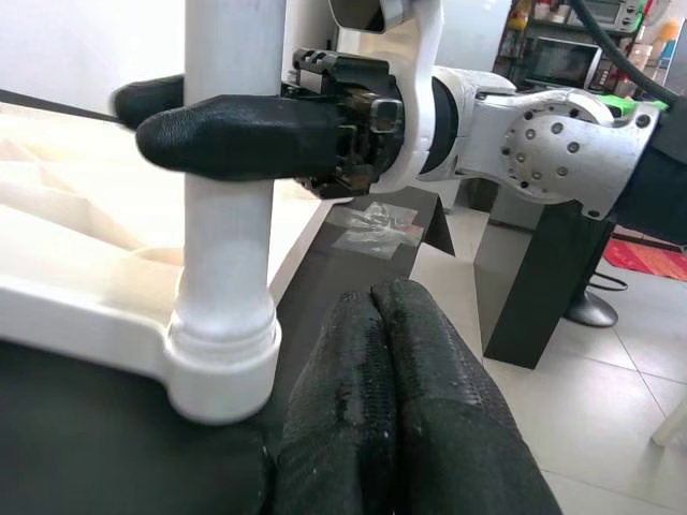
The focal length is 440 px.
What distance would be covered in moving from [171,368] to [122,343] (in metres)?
0.033

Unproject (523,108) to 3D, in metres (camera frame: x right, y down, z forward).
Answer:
(0.090, -0.076, 0.223)

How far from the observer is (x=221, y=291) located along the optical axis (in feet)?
0.606

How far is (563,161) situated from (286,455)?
21.4 cm

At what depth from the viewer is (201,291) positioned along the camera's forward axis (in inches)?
7.30

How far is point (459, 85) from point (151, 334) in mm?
192

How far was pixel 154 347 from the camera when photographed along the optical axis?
0.684 ft

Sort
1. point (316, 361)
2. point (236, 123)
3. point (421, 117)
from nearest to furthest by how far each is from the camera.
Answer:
1. point (316, 361)
2. point (236, 123)
3. point (421, 117)

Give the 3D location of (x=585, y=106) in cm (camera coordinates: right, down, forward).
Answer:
(11.7, -7.4, 21.3)

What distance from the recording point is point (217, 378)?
0.646 ft

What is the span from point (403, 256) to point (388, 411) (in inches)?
13.92

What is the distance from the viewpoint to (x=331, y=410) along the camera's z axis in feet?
0.198

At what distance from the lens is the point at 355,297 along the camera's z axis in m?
0.087

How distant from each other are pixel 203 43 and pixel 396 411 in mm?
132

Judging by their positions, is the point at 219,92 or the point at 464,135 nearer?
the point at 219,92

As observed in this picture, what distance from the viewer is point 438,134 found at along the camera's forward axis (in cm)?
21.7

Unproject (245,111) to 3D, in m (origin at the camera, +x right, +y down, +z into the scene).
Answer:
(-0.031, -0.046, 0.136)

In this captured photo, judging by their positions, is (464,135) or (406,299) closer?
(406,299)

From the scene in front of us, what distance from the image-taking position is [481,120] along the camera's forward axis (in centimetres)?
22.8

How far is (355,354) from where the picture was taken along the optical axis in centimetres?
6.7

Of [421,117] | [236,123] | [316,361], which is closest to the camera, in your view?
[316,361]

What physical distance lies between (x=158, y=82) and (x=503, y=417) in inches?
6.83
